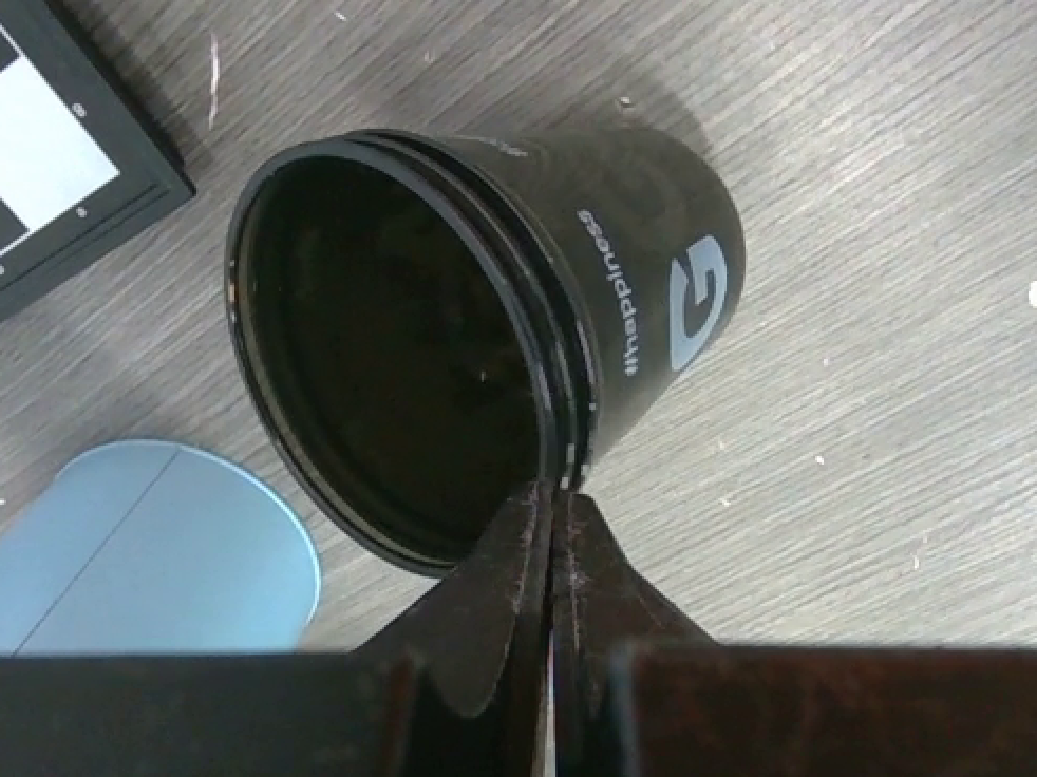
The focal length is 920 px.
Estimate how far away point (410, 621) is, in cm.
8.5
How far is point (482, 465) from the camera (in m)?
0.203
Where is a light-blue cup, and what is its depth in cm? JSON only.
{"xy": [157, 562], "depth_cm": 27.5}
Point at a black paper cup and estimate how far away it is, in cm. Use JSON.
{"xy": [448, 362], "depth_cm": 21.2}
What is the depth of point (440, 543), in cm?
18.6
